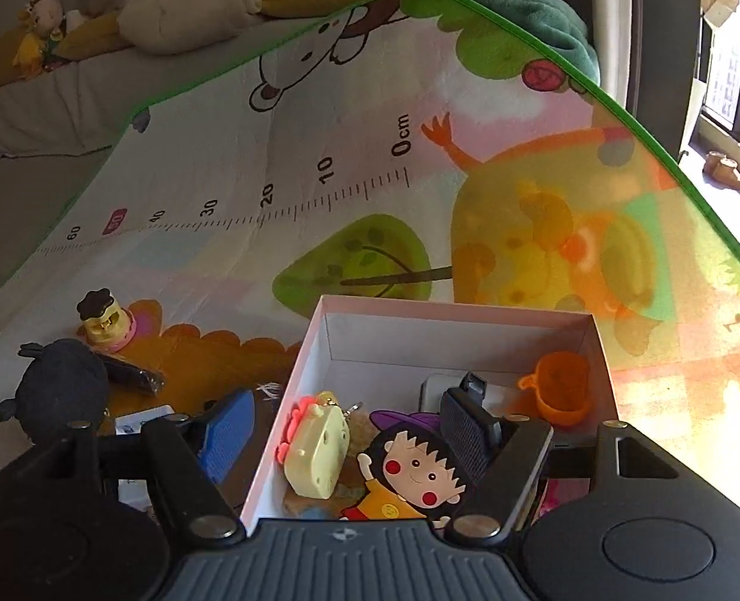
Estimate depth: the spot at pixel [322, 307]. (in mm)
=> 308mm
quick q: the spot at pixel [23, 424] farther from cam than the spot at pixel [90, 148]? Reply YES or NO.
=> NO
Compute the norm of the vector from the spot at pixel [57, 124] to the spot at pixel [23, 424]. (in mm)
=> 1343mm
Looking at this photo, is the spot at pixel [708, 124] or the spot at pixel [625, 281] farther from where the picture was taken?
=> the spot at pixel [708, 124]
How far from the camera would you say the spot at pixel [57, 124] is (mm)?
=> 1115mm
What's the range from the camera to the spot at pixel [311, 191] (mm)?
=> 497mm
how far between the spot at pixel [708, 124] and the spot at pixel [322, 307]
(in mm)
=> 3534mm
